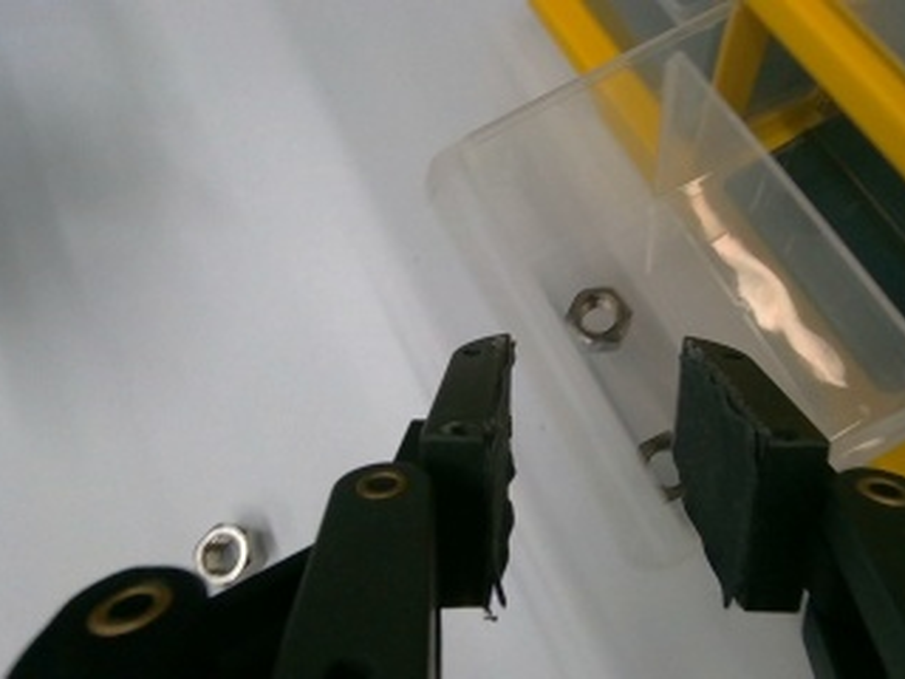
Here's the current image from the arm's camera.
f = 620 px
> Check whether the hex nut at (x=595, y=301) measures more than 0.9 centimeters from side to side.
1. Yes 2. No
1
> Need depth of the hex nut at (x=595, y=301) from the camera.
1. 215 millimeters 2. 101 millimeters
1
